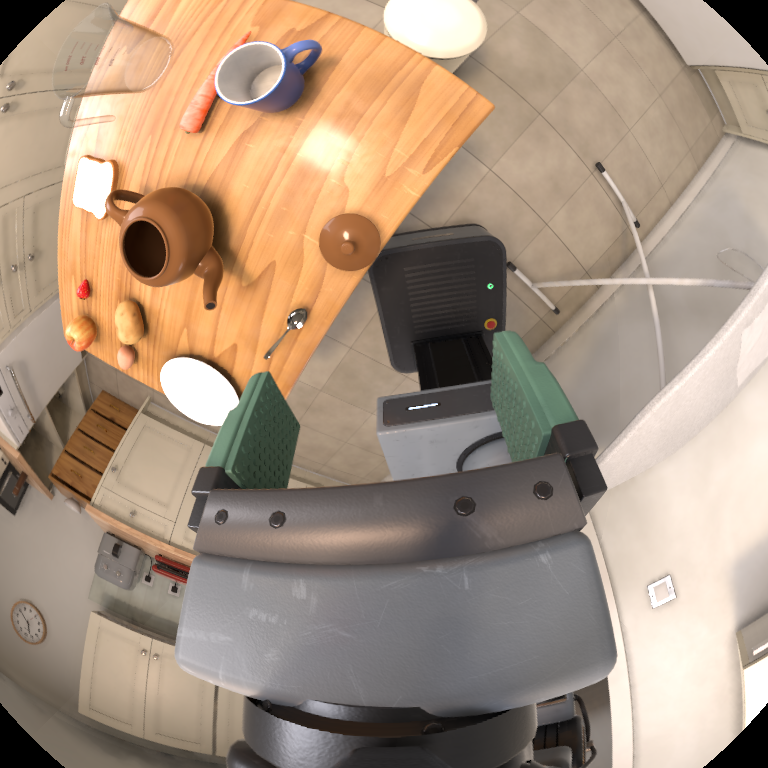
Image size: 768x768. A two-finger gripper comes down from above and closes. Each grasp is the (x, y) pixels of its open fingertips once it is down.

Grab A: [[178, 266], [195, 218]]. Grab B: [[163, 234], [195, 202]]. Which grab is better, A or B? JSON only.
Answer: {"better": "B", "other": "finger_hits_object"}

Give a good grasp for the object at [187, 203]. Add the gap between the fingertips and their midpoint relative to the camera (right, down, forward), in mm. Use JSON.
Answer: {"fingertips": [[163, 251], [187, 293]], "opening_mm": 71, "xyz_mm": [-280, -149, 316]}

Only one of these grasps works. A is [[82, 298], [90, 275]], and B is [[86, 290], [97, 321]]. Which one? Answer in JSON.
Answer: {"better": "A", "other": "finger_hits_object"}

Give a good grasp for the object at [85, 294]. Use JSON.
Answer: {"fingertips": [[80, 271], [91, 304]]}

